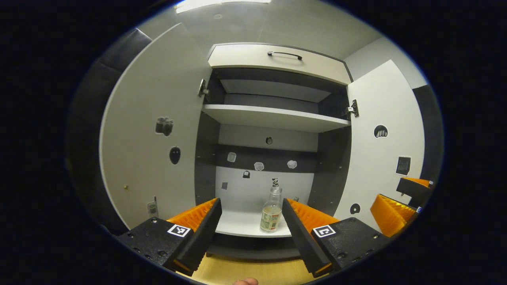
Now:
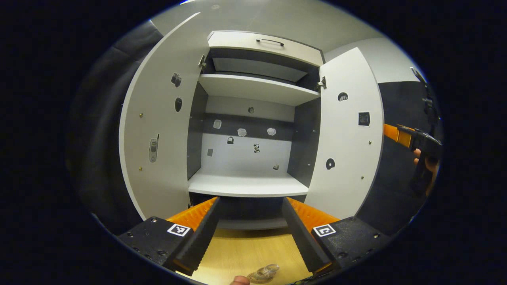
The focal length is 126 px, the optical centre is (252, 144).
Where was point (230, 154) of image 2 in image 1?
[246, 189]
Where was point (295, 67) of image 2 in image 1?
[316, 86]
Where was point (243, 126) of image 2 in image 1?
[260, 160]
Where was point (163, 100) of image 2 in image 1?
[147, 162]
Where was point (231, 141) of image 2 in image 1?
[247, 175]
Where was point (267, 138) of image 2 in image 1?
[287, 172]
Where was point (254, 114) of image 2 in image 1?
[272, 146]
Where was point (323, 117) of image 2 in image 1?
[353, 154]
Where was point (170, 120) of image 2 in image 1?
[165, 177]
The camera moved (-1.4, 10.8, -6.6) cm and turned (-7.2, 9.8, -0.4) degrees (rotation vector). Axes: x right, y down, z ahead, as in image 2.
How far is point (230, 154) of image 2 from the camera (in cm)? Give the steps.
In image 1: (246, 189)
Lens distortion: too large to triangulate
Estimated depth ≈ 64.3 cm
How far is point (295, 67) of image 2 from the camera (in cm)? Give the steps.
In image 1: (316, 86)
Lens distortion: too large to triangulate
Estimated depth ≈ 44.8 cm
